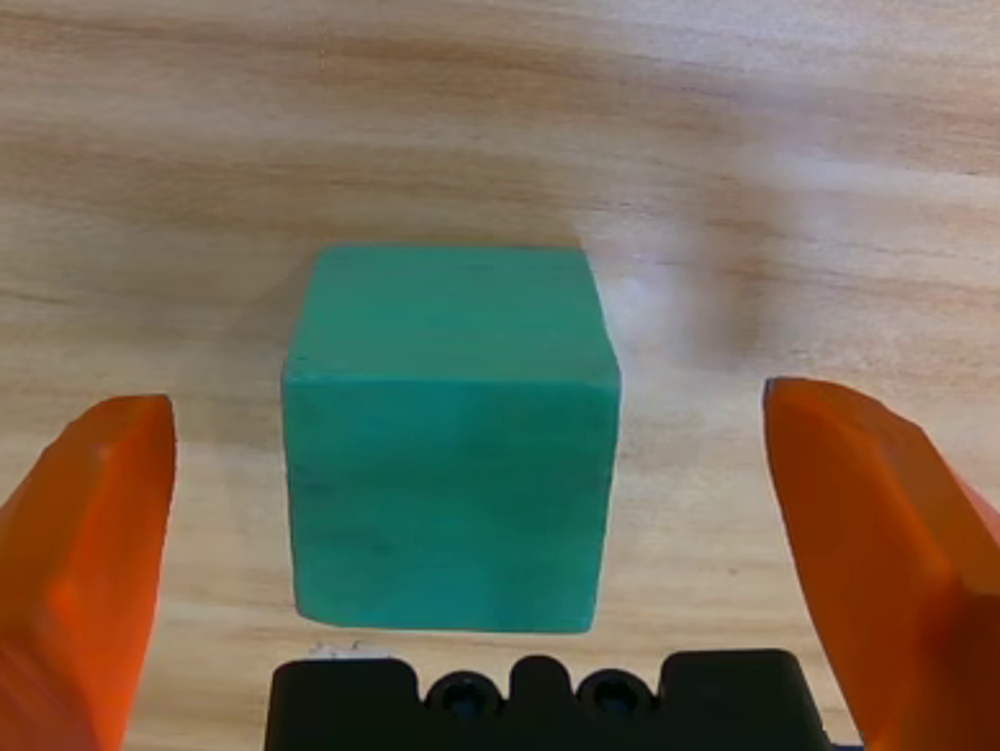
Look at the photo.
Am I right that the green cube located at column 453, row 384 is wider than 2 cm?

yes

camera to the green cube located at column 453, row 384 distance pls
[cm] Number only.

11.8

